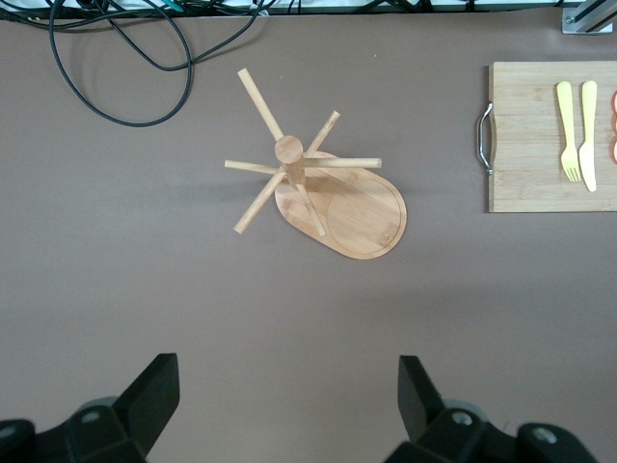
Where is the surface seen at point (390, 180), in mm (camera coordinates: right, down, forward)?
(129, -89, 607)

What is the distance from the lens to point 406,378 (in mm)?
136

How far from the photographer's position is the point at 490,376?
619mm

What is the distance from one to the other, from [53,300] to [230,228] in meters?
0.32

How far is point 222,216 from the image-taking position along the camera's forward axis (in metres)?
0.61

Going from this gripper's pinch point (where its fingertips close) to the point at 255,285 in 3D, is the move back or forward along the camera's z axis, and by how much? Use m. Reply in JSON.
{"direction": "forward", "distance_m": 0.447}

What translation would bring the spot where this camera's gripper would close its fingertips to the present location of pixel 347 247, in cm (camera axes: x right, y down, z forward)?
(6.8, -4.3, 43.8)

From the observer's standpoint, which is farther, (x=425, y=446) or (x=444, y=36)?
(x=444, y=36)

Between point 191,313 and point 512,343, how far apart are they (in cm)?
53.4

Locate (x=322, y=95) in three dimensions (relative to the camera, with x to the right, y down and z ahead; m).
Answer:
(0.018, -0.227, 0.602)

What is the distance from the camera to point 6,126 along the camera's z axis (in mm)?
599

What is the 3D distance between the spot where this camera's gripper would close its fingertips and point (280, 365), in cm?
47.7

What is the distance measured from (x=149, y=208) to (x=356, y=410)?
475 mm

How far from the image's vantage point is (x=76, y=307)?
60.9cm

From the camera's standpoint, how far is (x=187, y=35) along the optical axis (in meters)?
0.60

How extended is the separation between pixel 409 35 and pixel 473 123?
0.18 meters

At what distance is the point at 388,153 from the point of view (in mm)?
606

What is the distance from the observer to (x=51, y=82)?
1.963 ft

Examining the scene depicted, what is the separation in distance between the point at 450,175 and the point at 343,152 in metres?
0.18

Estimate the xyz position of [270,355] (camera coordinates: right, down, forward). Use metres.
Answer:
(-0.068, 0.197, 0.615)

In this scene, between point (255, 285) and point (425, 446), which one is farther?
point (255, 285)

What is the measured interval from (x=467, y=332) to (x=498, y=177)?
256 mm

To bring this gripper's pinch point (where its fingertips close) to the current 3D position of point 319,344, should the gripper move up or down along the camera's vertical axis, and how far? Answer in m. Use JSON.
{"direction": "down", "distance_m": 0.117}

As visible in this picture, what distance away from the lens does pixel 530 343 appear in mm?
618

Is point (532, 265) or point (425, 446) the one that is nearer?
point (425, 446)
